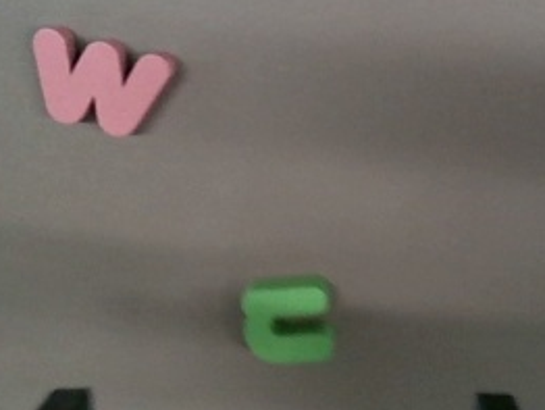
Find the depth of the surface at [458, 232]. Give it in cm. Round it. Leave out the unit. 23
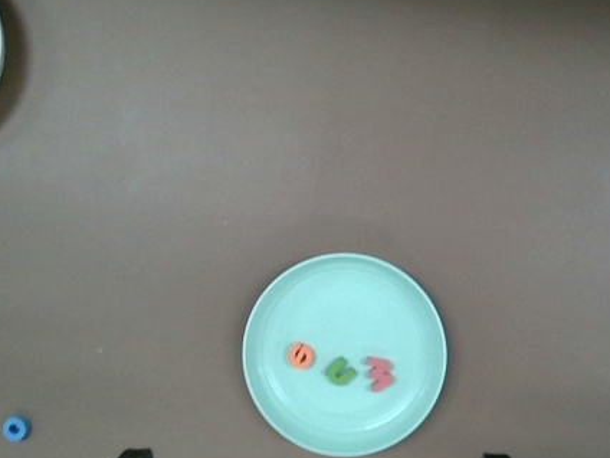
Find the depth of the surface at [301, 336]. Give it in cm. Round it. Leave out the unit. 56
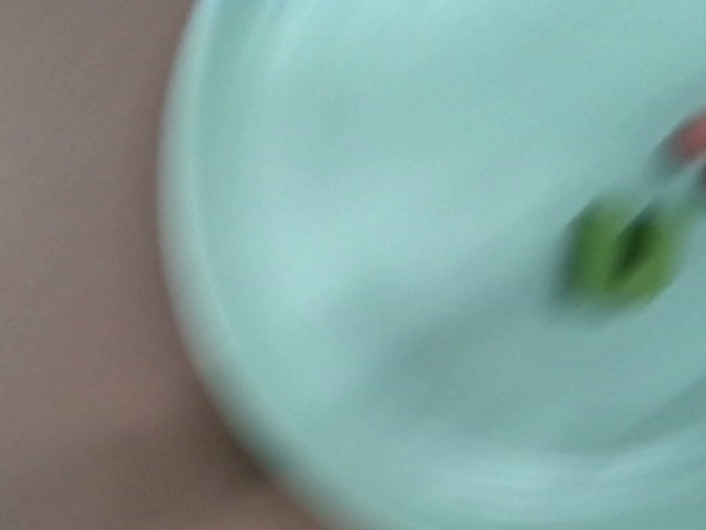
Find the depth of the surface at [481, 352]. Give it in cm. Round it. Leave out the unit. 21
